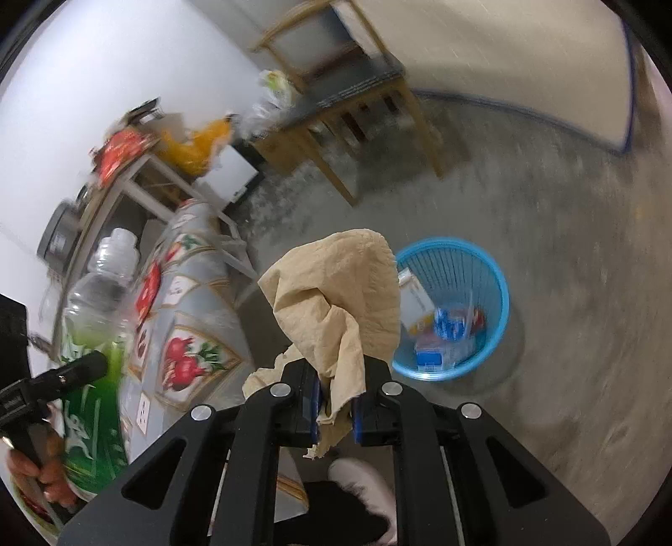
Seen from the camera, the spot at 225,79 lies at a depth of 141.4 centimetres.
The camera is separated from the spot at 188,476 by 4.2 centimetres.
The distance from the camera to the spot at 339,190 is 88.0 centimetres.
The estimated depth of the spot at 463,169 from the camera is 74.3 centimetres.
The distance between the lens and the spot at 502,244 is 56.7 centimetres.
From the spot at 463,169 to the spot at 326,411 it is 89.7 centimetres.
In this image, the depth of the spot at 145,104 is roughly 105.1 centimetres.
